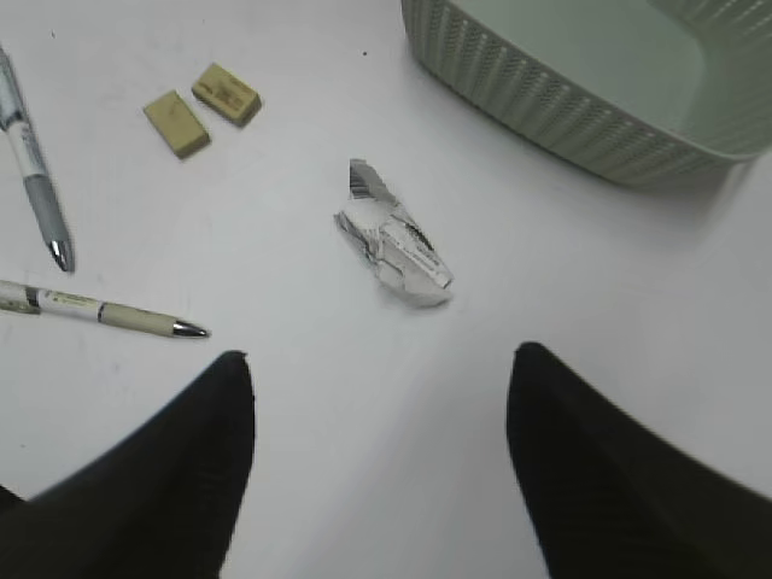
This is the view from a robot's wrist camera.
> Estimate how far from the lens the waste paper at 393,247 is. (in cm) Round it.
34
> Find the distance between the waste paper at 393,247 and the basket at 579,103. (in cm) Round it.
12
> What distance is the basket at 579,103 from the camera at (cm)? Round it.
28
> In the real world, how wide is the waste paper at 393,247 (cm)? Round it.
4
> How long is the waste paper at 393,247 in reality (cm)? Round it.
8
